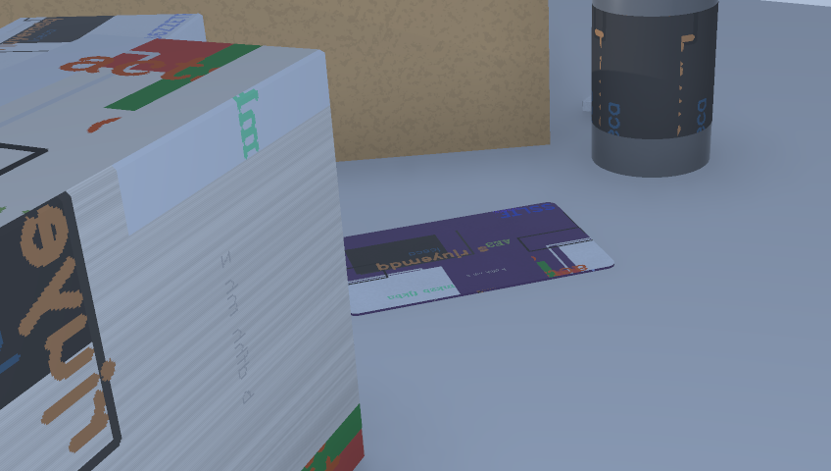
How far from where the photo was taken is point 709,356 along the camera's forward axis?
29.6 cm

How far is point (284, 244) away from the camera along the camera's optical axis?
21.8 centimetres

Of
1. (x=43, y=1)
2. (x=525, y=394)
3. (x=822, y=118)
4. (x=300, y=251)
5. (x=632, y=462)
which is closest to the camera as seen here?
(x=300, y=251)

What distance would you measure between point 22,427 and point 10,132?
2.14 inches

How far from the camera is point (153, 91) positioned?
0.203 meters

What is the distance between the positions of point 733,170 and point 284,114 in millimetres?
244

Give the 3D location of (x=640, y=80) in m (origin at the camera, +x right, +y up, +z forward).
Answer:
(0.080, 0.055, 0.394)

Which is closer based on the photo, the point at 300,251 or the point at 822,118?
the point at 300,251

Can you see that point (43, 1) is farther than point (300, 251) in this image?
Yes

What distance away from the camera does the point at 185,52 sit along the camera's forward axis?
0.742ft

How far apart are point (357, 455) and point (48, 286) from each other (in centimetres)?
11.7

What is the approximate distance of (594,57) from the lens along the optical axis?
0.408 meters

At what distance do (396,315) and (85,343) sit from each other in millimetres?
165

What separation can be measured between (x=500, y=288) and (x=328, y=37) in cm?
13.8

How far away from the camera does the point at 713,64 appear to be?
0.403 m

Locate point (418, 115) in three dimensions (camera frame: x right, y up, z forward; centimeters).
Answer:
(0.1, 4.7, 43.7)

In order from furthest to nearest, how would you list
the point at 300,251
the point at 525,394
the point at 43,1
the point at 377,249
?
1. the point at 43,1
2. the point at 377,249
3. the point at 525,394
4. the point at 300,251

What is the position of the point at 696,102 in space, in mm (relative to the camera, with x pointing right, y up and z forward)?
(101, 48, 400)

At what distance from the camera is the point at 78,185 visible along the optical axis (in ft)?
0.535

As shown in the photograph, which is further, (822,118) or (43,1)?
(822,118)

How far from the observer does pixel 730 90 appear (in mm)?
492

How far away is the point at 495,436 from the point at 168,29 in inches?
6.46

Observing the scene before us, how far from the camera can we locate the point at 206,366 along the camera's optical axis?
0.198 metres
